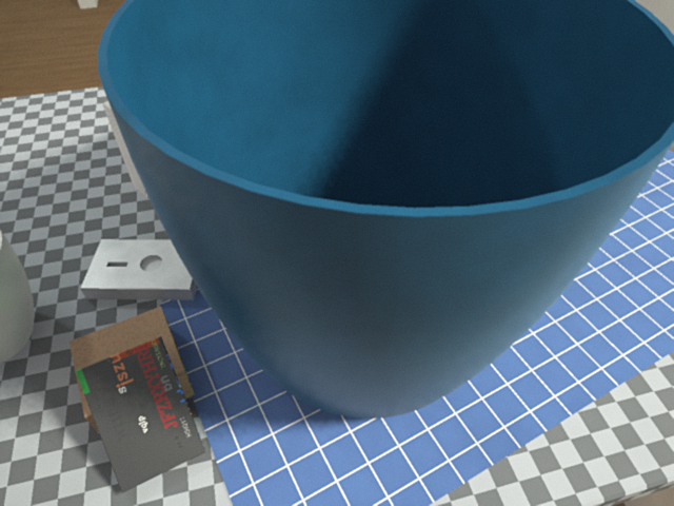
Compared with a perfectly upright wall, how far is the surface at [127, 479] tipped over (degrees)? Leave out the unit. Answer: 54
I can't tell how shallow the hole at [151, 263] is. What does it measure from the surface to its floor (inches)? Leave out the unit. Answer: 0.2
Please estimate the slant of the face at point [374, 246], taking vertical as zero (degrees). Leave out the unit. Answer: 1
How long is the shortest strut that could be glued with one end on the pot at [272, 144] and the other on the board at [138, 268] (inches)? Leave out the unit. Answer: 1.5
